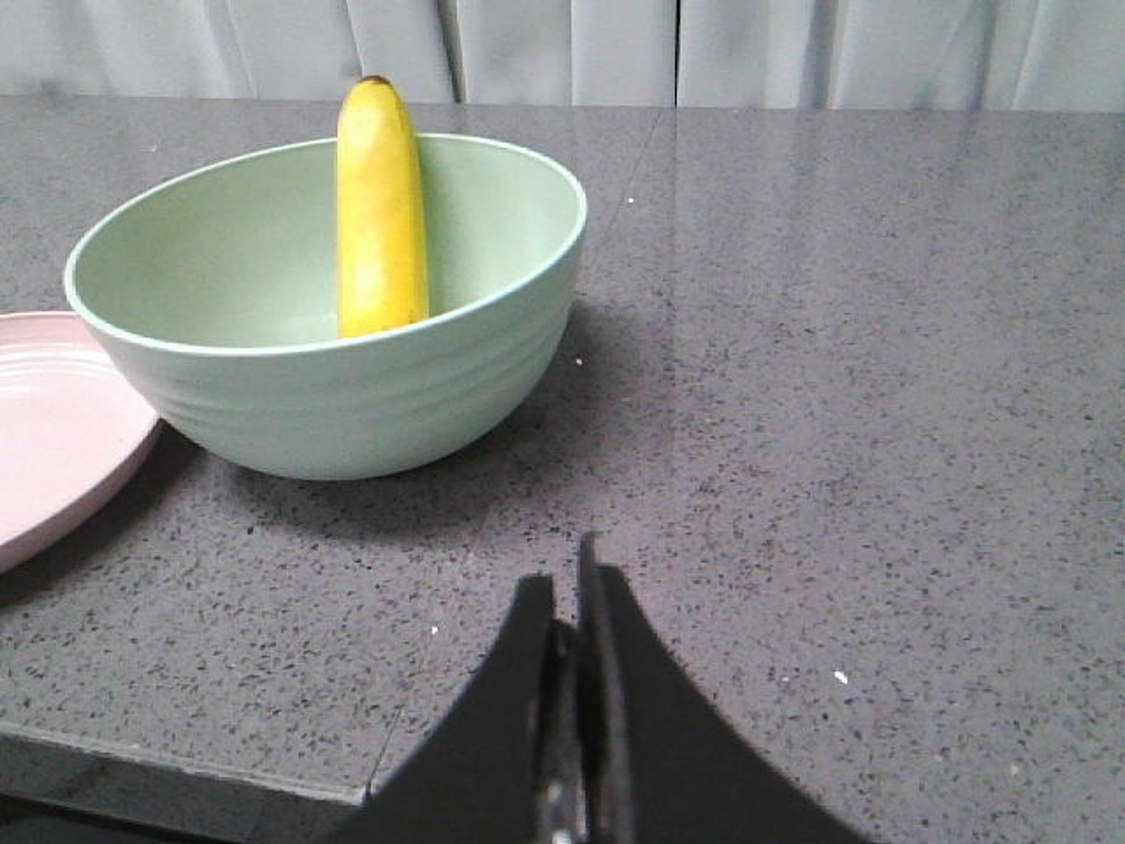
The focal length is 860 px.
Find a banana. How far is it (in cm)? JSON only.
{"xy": [380, 236], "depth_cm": 38.1}
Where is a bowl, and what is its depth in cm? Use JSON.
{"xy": [204, 282], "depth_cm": 39.7}
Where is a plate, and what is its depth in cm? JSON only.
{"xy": [76, 426], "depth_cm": 39.6}
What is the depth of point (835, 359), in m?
0.414
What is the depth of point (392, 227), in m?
0.383
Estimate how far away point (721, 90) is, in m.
0.738
